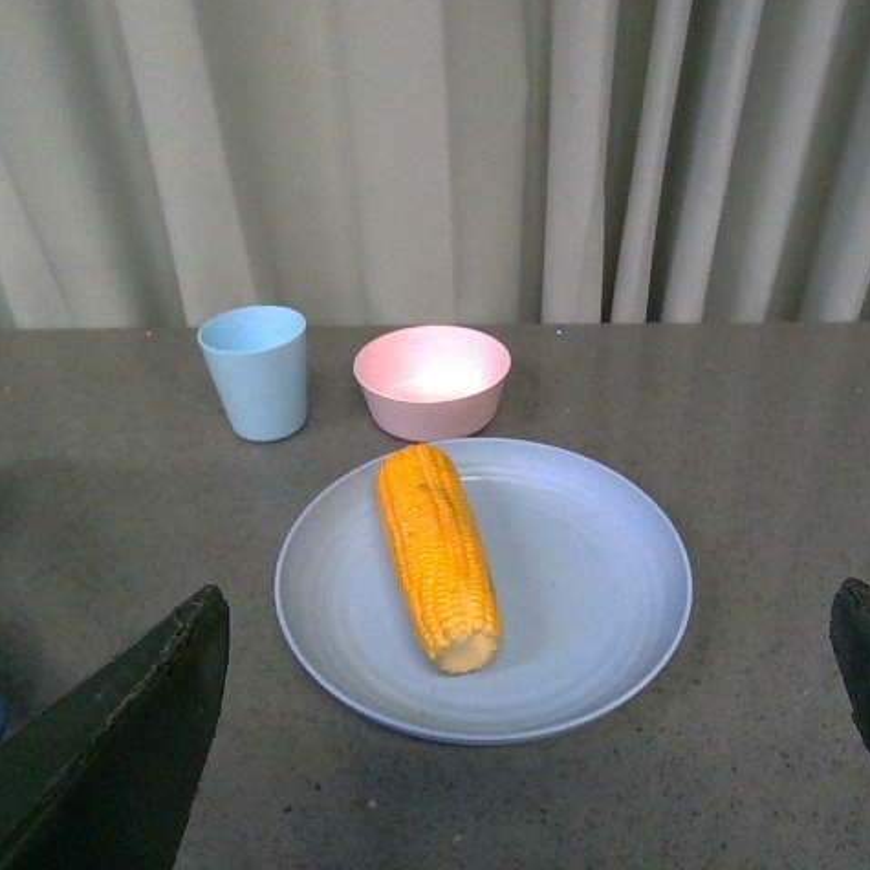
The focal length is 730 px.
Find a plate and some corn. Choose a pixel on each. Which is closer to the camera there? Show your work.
Plate: pixel (590, 568), depth ~ 41.9 cm
Corn: pixel (436, 548), depth ~ 37.2 cm
Compare the depths: 37.2 < 41.9
Answer: corn
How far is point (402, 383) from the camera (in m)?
0.595
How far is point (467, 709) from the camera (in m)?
0.343
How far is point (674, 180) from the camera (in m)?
0.638
